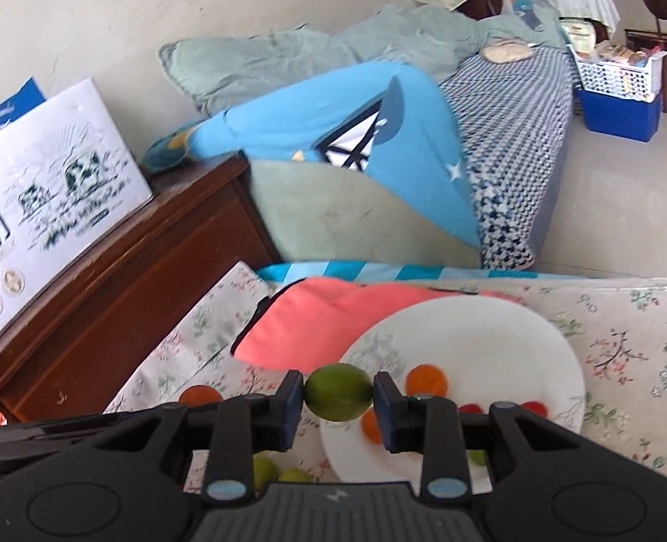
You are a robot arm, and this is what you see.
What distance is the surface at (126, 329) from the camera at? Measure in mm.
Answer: 408 millimeters
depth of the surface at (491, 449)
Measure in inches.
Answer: 3.1 inches
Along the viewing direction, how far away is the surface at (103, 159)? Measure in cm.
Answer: 41.2 centimeters
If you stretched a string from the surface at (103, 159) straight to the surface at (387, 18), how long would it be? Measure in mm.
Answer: 1166 millimeters
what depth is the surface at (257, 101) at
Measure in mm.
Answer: 466 millimeters
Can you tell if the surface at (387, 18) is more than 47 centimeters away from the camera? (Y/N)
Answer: Y
